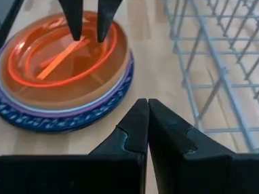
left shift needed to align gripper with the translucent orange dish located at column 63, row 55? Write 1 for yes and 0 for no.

1

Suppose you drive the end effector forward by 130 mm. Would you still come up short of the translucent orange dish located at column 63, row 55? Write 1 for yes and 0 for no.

1

